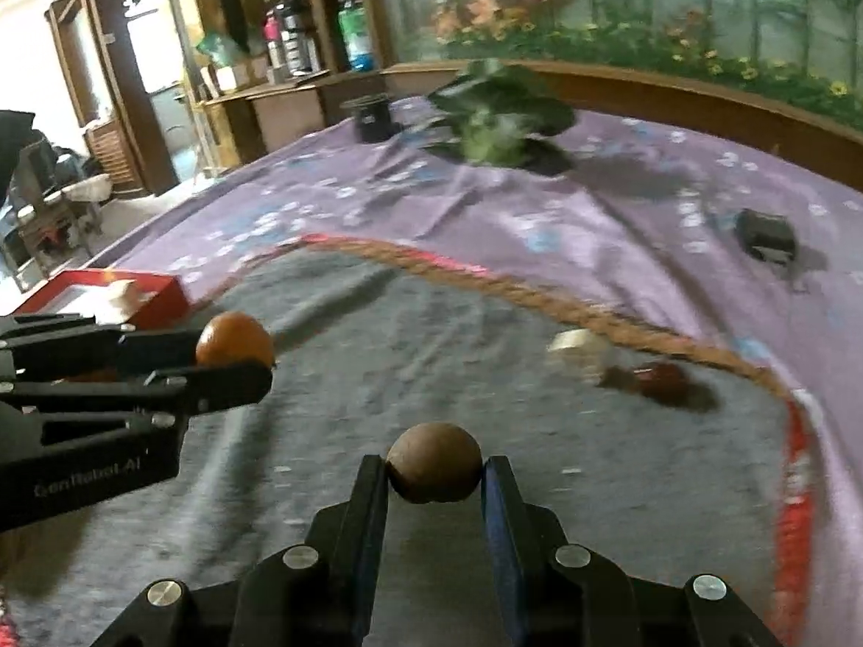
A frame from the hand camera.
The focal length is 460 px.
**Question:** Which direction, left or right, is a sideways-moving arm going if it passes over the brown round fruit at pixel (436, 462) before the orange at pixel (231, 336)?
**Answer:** left

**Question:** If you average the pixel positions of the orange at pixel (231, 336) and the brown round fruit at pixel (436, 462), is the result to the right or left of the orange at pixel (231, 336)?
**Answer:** right

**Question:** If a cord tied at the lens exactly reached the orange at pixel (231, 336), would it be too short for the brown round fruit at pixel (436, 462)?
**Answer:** no

